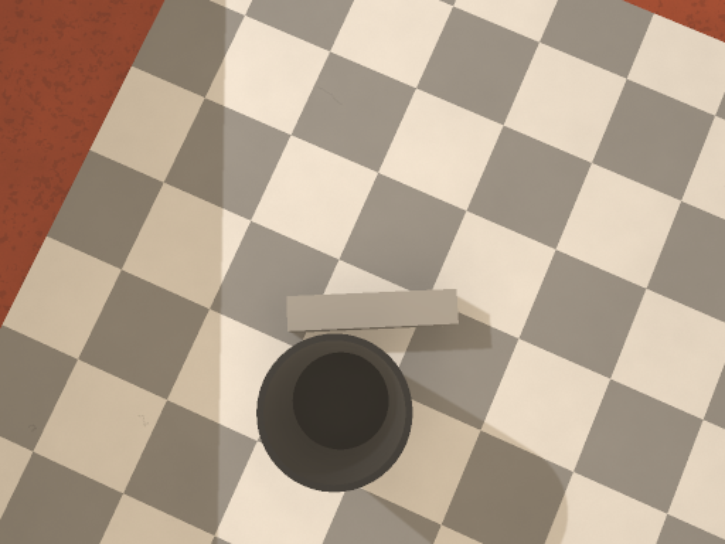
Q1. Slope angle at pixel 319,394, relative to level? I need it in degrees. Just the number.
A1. 0

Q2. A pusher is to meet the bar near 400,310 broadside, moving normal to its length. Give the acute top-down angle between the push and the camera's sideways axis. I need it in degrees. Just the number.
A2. 87

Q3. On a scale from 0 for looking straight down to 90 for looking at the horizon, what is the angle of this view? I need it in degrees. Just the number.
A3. 7

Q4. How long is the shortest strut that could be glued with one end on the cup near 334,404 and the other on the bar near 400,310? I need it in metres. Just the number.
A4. 0.007

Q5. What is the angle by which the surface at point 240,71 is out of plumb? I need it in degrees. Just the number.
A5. 90

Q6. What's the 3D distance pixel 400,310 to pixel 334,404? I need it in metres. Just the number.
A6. 0.062

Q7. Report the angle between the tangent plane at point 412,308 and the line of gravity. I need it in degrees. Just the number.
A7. 90

